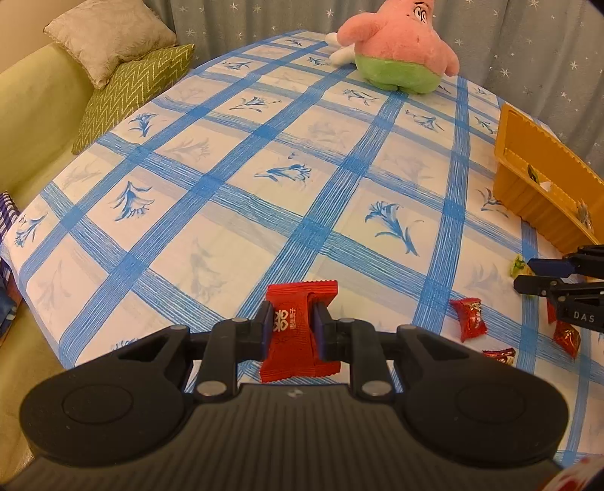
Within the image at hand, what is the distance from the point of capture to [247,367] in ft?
0.579

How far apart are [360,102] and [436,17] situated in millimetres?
495

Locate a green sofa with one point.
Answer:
[34,113]

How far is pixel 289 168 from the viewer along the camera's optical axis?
11.53 inches

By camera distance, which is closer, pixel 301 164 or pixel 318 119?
pixel 301 164

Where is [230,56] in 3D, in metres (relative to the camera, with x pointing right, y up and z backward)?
(-0.135, 0.386, -0.494)

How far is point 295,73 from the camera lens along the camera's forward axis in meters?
0.442

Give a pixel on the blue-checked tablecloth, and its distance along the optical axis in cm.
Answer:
[234, 196], 26.6 cm

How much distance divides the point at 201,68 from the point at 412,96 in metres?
0.402

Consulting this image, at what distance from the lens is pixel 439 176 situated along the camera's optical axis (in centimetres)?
30.4

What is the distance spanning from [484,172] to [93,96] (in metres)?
1.178

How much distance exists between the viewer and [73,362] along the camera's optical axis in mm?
162

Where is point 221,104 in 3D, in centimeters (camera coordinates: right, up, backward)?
(-10.7, 19.8, -37.1)

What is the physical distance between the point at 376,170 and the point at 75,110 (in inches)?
44.09

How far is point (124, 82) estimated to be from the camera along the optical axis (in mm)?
699

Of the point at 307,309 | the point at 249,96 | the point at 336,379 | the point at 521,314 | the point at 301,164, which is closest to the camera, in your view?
the point at 307,309

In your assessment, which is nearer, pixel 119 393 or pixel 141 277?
pixel 119 393

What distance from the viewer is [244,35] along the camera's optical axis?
78.7 centimetres

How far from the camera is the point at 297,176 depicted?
28.6 centimetres
